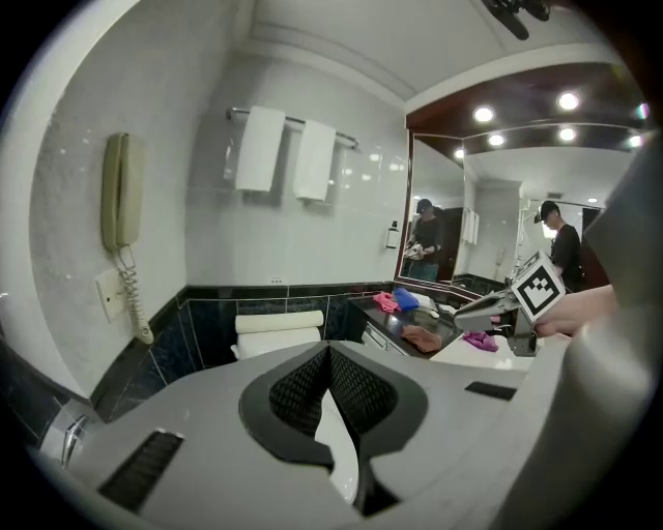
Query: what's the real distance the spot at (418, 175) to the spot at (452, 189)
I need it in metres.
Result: I'd say 0.248 metres.
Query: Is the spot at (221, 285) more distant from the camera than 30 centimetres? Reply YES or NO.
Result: YES.
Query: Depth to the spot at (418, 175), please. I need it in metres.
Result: It's roughly 0.877 metres from the lens.
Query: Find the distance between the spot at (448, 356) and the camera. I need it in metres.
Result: It's roughly 0.425 metres from the lens.
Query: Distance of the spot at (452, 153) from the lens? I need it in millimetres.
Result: I'd say 764 millimetres.
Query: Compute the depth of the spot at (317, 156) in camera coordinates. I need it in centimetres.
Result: That's 56.5 centimetres.
